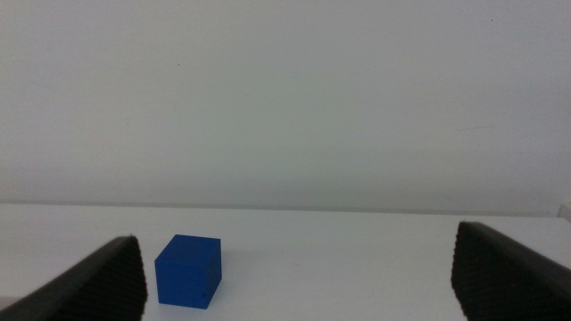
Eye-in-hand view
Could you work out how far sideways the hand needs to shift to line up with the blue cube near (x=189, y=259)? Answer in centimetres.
left by 10.2
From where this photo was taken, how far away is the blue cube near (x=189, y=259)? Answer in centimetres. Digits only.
40.7
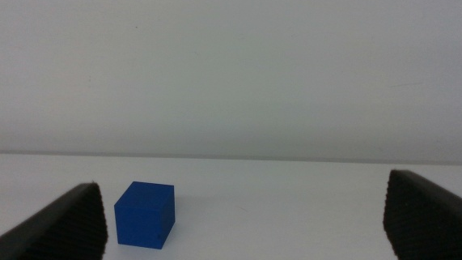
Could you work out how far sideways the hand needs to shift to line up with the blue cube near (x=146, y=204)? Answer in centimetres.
left by 10.2
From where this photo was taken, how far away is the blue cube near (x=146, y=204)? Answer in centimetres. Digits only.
40.7
